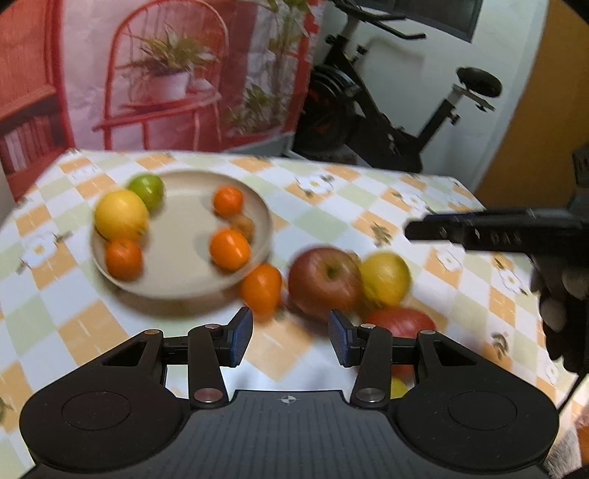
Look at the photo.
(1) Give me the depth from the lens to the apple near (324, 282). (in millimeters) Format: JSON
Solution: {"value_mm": 212}
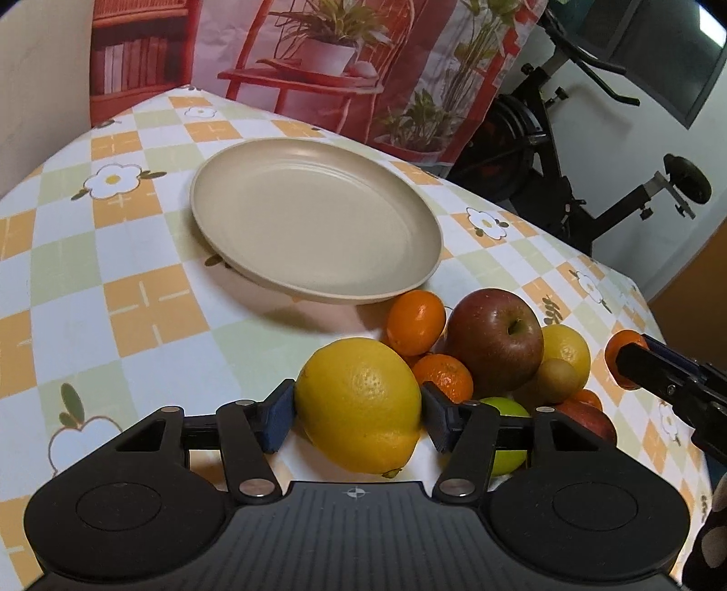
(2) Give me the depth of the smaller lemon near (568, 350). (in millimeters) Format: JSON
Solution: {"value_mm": 198}
